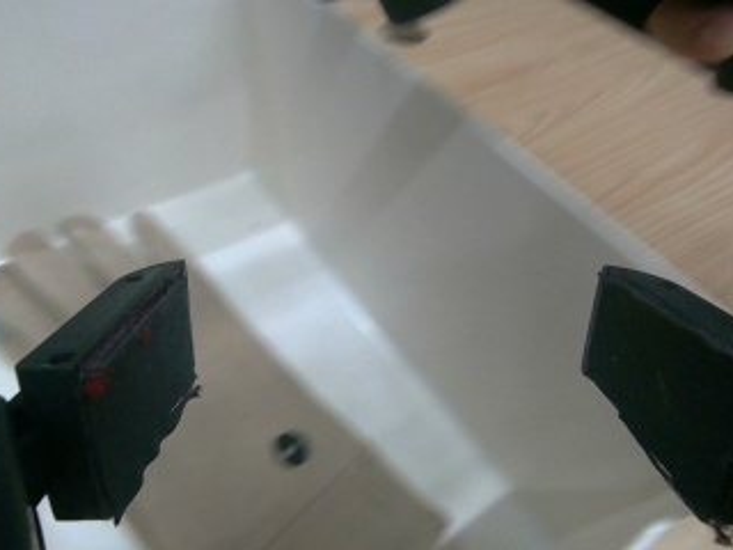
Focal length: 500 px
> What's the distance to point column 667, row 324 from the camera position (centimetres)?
8.0
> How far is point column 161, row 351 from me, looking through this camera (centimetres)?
8.5
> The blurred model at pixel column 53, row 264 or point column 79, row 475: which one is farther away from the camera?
blurred model at pixel column 53, row 264
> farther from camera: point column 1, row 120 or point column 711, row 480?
point column 1, row 120
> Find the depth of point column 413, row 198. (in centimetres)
21.7
